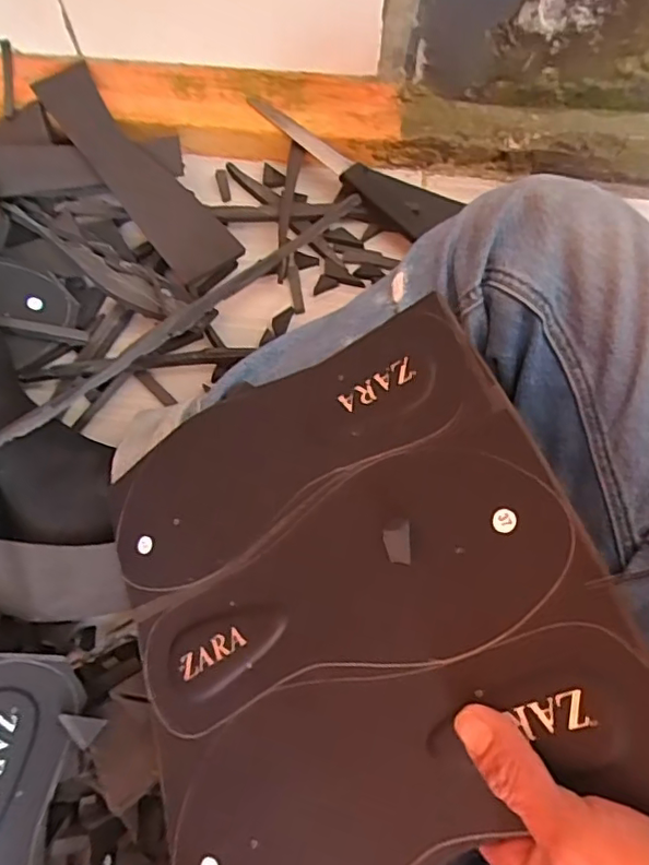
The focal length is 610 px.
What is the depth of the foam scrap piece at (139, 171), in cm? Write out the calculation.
Edge pixels: (47, 77), (217, 273)
Actual size ≈ 24.5 cm
Size in the image = sqrt((217 - 47)^2 + (273 - 77)^2) = 259 px
Depth = focal length * actual size / size in the image = 610 * 24.5 / 259 = 57.7 cm
